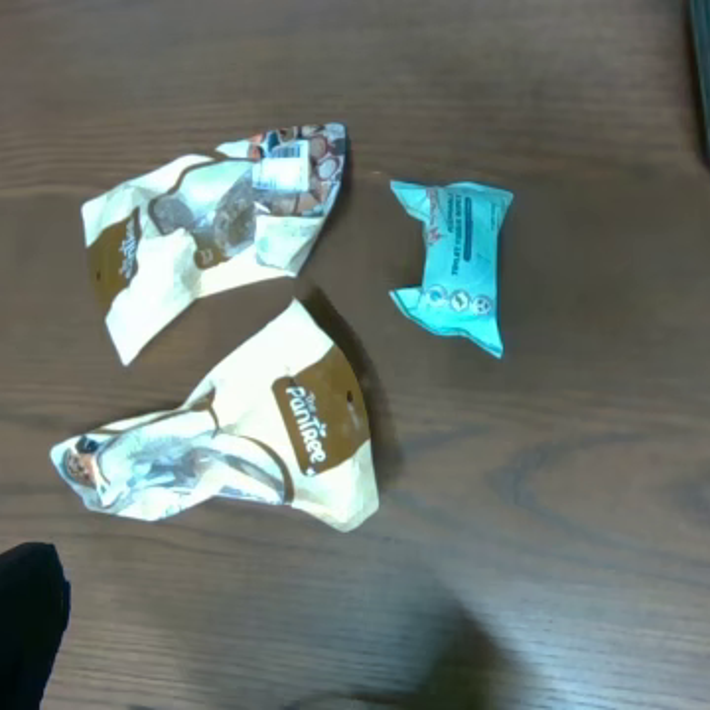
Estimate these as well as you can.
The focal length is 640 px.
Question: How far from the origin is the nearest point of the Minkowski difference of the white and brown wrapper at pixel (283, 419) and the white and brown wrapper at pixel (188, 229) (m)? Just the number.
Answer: 0.035

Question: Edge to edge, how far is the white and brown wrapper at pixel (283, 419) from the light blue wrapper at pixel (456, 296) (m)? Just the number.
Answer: 0.047

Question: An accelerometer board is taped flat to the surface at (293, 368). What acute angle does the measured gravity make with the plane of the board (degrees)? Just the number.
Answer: 80

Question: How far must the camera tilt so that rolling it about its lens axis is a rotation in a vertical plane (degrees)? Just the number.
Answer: 71

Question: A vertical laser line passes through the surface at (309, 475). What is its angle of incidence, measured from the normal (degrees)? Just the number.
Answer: 12

